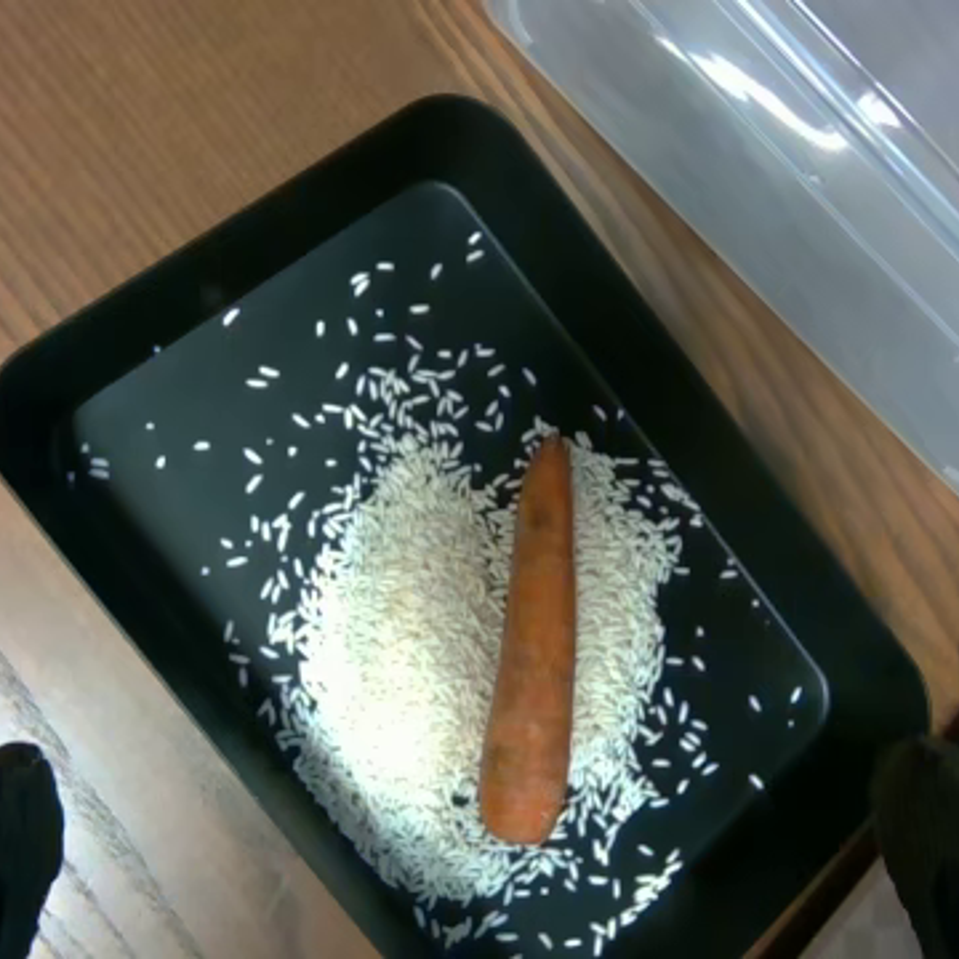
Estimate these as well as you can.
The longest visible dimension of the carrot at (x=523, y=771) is 13 centimetres.
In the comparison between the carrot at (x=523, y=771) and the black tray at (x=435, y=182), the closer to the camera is the carrot.
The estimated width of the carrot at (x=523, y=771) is 2 centimetres.
